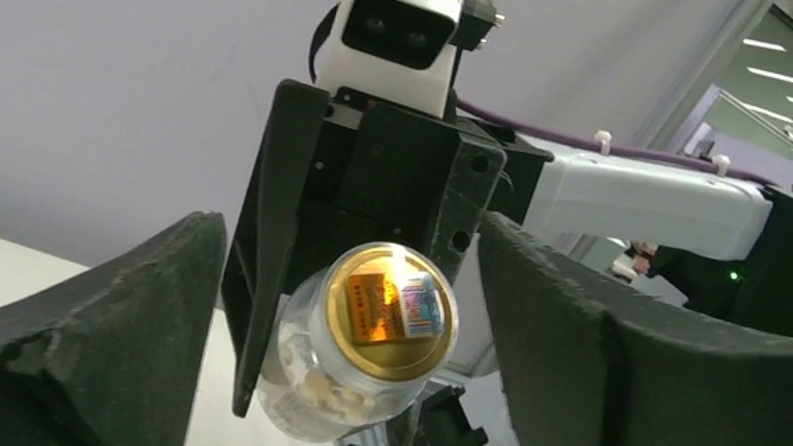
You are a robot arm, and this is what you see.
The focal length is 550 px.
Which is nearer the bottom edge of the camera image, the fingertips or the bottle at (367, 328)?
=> the bottle at (367, 328)
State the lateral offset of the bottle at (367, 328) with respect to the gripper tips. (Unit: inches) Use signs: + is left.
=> -0.2
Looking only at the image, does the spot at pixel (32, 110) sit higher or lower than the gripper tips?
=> higher
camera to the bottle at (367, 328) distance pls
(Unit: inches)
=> 5.5
